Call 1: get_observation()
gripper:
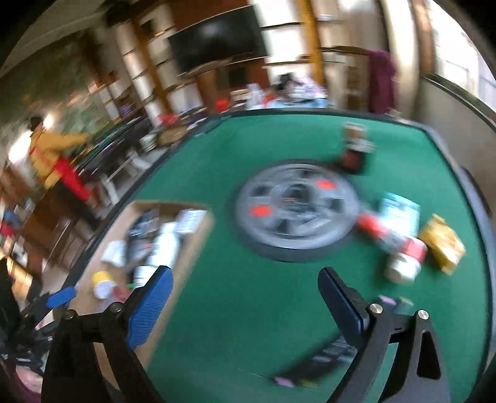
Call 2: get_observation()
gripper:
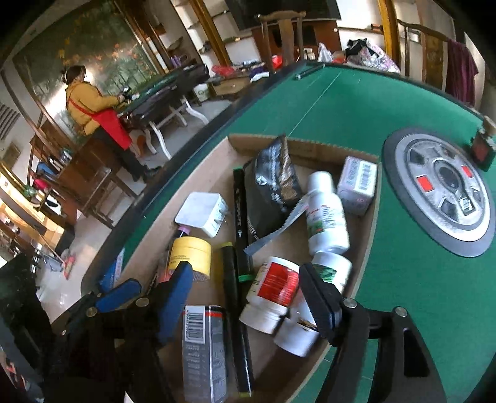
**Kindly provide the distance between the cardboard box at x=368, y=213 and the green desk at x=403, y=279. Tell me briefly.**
They're about 71 mm apart.

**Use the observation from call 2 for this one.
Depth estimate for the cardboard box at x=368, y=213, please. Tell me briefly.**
142 mm or so.

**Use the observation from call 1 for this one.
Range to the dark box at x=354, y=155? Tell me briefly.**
Estimated at 295 mm.

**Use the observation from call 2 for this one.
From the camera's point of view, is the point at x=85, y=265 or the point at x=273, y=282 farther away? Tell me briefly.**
The point at x=85, y=265 is further away.

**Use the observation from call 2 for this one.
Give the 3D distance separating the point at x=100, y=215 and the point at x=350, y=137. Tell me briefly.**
Just about 1971 mm.

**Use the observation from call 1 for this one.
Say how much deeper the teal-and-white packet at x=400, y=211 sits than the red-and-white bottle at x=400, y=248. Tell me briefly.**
The teal-and-white packet at x=400, y=211 is 40 mm farther back.

